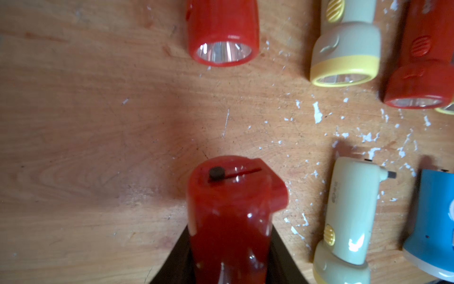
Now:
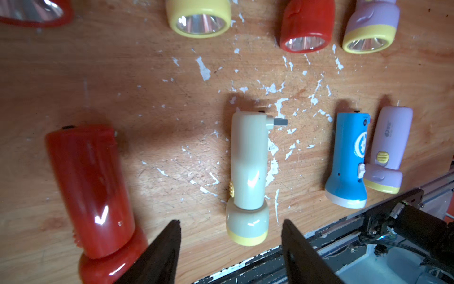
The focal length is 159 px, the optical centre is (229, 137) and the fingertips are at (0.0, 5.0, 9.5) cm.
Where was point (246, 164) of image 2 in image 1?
[357, 214]
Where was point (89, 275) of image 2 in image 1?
out of view
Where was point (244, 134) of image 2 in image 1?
[357, 183]
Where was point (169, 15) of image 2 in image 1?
[322, 70]
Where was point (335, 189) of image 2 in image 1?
[421, 253]
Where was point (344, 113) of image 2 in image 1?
[430, 170]
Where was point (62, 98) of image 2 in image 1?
[208, 125]
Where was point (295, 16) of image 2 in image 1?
[414, 78]
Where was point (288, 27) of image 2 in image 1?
[402, 86]
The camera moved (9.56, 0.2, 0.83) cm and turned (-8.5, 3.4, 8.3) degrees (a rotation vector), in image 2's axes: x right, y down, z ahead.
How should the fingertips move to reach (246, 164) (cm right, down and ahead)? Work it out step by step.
Match in image 1: (357, 214)
Lens distortion: small
With the camera's turn undone = (357, 214) rotated by (8.5, -3.4, -8.3) degrees = (344, 168)
Parallax in x = 344 - 246 = 98 px
Pixels from centre = 344 - 229 = 115 px
Depth = (focal length * move right - pixels from centre * move ahead) / parallax = (159 * 9.56 - 115 * 0.83) / 98 = (1520.04 - 95.45) / 98 = 1424.59 / 98 = 14.5 cm
Right of the camera ~ 1.6 cm
Down from the camera ~ 2.3 cm
From the fingertips = (right, down, depth) - fingertips = (1.6, 2.3, 14.5) - (0.0, 5.0, 9.5) = (1.6, -2.7, 5.0) cm
Between the fingers? no
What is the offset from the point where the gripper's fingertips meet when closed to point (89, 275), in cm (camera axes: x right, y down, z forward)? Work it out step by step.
Match in image 1: out of view, so can't triangulate
Depth ~ 11.4 cm
Right of the camera ~ -10.1 cm
Down from the camera ~ 9.3 cm
From the fingertips = (right, down, depth) - fingertips = (-10.1, 9.3, 11.4) - (0.0, 5.0, 9.5) = (-10.1, 4.3, 1.9) cm
Between the fingers? no
